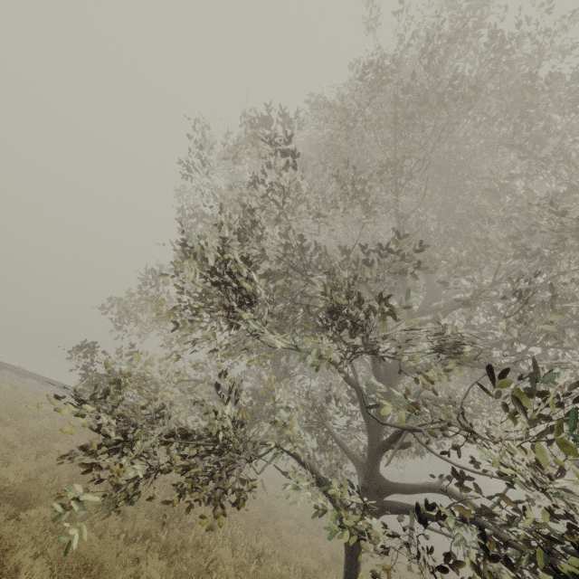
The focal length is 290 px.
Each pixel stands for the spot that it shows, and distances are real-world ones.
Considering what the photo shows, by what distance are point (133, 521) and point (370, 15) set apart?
14918 mm

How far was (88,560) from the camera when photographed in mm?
4398

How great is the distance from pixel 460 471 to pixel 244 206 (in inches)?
208

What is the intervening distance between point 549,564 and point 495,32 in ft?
29.7

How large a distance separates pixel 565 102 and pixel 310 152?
23.8 feet

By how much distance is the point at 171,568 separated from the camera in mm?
5457

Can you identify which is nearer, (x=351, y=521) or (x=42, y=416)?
(x=351, y=521)

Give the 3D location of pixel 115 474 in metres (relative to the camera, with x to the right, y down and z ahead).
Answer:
(-2.16, 2.29, 3.58)

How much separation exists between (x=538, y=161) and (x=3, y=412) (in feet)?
55.6

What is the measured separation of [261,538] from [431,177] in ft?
41.3

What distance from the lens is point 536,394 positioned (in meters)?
2.17

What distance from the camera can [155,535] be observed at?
22.0 feet

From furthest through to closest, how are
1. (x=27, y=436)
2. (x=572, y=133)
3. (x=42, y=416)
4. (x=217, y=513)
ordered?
(x=42, y=416)
(x=27, y=436)
(x=572, y=133)
(x=217, y=513)

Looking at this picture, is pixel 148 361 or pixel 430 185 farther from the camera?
pixel 430 185

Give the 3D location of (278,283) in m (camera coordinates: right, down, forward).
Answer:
(-0.15, -0.08, 3.87)

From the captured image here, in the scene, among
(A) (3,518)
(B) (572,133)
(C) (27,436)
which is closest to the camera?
(A) (3,518)

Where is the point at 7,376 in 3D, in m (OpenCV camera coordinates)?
(-14.72, 4.56, 15.12)

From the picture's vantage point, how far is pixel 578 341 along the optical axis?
5988mm

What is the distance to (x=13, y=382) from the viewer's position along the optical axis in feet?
48.5

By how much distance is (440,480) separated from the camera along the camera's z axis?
19.5 ft

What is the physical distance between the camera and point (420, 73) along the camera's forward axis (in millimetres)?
8172
